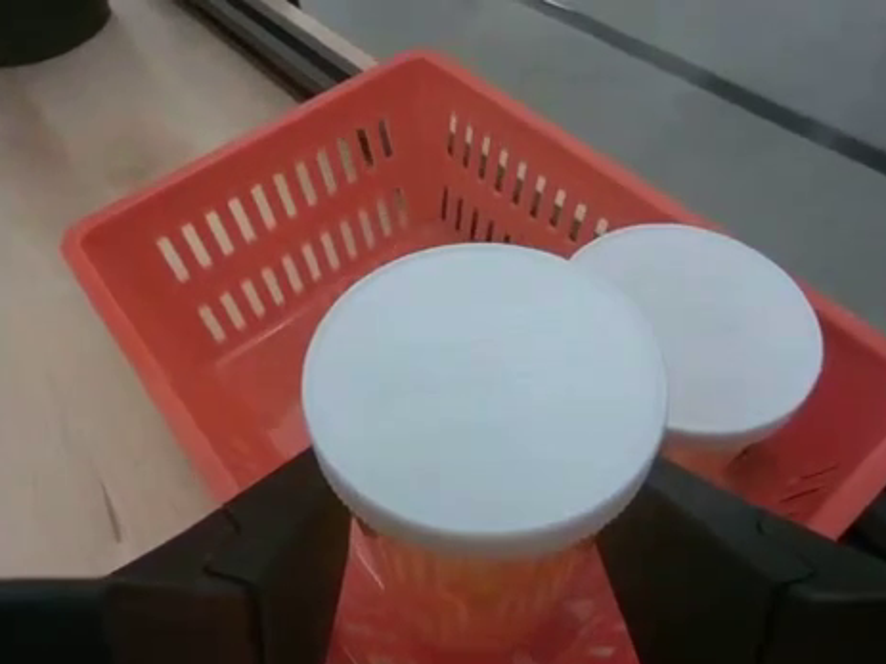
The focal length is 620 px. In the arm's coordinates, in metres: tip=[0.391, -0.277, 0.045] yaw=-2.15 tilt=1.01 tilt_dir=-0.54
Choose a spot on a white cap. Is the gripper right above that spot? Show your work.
White cap: pixel (483, 370)
Where the gripper would land: (471, 454)
Gap right in the picture ≈ 0.000 m
Gap up in the picture ≈ -0.009 m, after correcting for the viewing angle (in raw pixels, the point is above the landing spot)
Picture right, in the arm's axes = (cos(yaw), sin(yaw)) = (cos(-2.15), sin(-2.15)) = (-0.547, -0.837)
Picture up, in the arm's axes = (-sin(yaw), cos(yaw)) = (0.837, -0.547)
Move = gap right · picture right + gap up · picture up = 0.000 · (-0.547, -0.837) + (-0.009) · (0.837, -0.547) = (-0.008, 0.005) m
Target = tip + move = (0.391, -0.277) + (-0.008, 0.005) = (0.383, -0.272) m
Length of the move = √((-0.008)² + 0.005²) = 0.009 m
Lined up (within 0.02 m)? 0.009 < 0.02, so yes
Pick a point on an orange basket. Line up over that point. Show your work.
Orange basket: pixel (412, 163)
Where the gripper would land: (471, 454)
Gap right in the picture ≈ -0.012 m
Gap up in the picture ≈ 0.112 m
Picture right, in the arm's axes = (cos(yaw), sin(yaw)) = (cos(-2.15), sin(-2.15)) = (-0.547, -0.837)
Picture up, in the arm's axes = (-sin(yaw), cos(yaw)) = (0.837, -0.547)
Move = gap right · picture right + gap up · picture up = -0.012 · (-0.547, -0.837) + 0.112 · (0.837, -0.547) = (0.100, -0.051) m
Target = tip + move = (0.391, -0.277) + (0.100, -0.051) = (0.491, -0.328) m
Length of the move = √(0.100² + (-0.051)²) = 0.112 m
Lined up already (within 0.02 m)? 0.112 ≥ 0.02, so no
